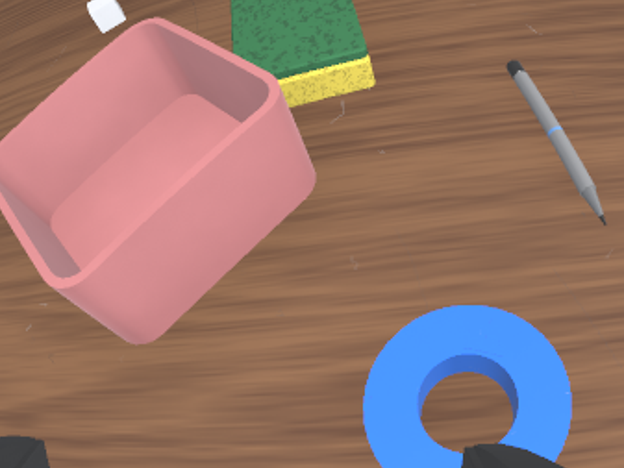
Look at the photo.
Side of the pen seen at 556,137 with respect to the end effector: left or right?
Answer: Going by the photo, right.
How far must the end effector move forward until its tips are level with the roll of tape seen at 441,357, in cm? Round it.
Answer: About 7 cm.
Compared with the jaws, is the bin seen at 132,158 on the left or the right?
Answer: The answer is left.
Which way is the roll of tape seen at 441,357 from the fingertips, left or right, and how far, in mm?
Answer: Something like 55 mm to the right.
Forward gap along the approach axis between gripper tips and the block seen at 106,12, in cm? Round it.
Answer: Close to 29 cm.
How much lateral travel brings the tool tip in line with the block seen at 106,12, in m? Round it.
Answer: Should be 0.12 m to the left.
